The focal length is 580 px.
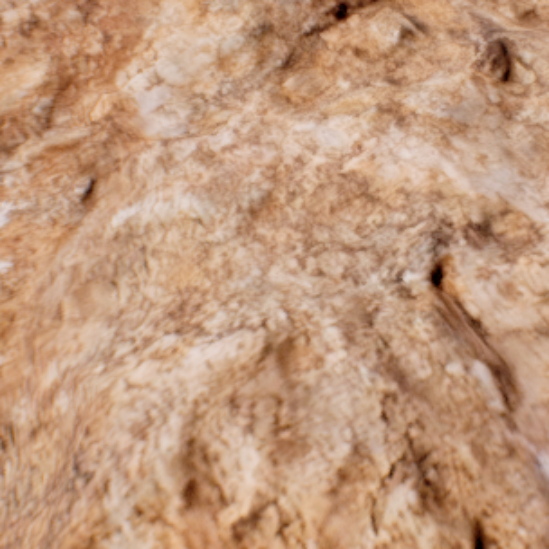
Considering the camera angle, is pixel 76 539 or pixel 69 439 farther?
pixel 69 439

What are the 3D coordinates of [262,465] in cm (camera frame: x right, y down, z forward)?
(-7, 317, 1112)

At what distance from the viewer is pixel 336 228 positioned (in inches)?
584

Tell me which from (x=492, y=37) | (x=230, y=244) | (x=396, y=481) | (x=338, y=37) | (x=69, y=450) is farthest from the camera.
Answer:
(x=338, y=37)

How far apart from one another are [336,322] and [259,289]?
83.8 inches

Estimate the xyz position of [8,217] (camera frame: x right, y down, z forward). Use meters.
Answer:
(-7.33, -1.82, 18.31)

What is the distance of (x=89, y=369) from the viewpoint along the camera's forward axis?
1402 centimetres

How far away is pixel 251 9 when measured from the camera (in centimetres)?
1998

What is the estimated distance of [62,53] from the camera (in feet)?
68.5

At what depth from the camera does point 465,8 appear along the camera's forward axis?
65.3ft

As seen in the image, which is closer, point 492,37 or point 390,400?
point 390,400

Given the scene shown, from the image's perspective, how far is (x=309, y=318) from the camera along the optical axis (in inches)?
490

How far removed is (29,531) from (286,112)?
1210 centimetres

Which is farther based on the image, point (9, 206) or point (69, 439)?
point (9, 206)

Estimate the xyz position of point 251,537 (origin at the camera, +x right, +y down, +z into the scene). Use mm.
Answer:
(-214, 4108, 10683)

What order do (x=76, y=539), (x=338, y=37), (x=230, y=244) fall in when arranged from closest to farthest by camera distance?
(x=76, y=539) < (x=230, y=244) < (x=338, y=37)

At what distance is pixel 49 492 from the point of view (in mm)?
12746

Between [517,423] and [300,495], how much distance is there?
4110mm

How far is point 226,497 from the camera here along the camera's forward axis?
11.0 meters

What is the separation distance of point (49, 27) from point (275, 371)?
1637cm

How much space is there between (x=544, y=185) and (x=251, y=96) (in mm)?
10036

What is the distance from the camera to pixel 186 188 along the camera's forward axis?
55.9 ft

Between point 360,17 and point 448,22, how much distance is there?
11.0 feet
